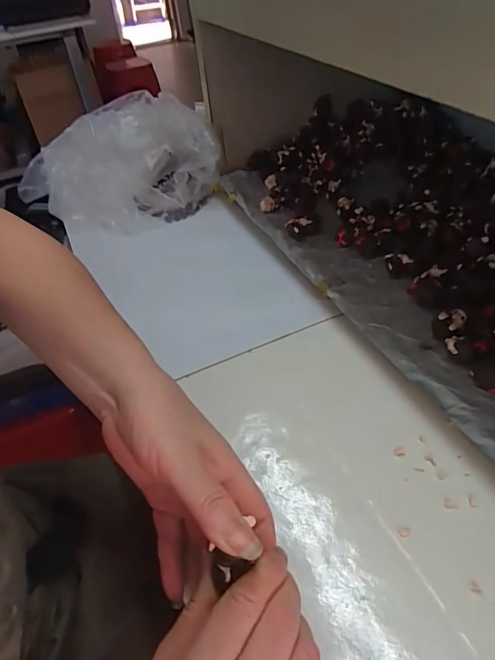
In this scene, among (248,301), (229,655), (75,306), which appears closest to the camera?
(229,655)

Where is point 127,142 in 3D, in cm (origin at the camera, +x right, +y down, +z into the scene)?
(-16.7, -26.2, 60.9)

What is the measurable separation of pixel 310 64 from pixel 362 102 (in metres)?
0.09

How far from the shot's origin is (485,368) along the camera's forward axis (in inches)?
13.90

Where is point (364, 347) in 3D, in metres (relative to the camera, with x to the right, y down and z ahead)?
(0.105, 0.016, 0.395)

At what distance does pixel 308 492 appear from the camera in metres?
0.31

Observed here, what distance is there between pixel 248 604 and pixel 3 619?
0.15m

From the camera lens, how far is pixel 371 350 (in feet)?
1.28

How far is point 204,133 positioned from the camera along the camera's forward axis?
22.43 inches

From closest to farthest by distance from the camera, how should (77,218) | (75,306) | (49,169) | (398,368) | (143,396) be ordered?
(143,396) < (75,306) < (398,368) < (77,218) < (49,169)

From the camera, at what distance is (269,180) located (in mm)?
567

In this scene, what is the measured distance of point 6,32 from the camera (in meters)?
2.17

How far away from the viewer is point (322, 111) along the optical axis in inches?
24.93

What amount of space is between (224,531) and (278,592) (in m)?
0.04

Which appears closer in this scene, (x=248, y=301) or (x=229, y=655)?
(x=229, y=655)

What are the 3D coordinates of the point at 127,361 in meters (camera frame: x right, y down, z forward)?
(-0.076, 0.020, 0.277)

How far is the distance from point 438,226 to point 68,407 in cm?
64.6

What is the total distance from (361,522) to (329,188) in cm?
42.4

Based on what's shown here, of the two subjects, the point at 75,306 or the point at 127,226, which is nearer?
the point at 75,306

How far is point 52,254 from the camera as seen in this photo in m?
0.34

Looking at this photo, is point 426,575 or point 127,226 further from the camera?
point 127,226

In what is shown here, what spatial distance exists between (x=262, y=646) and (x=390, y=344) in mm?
256

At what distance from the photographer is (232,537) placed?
8.71 inches
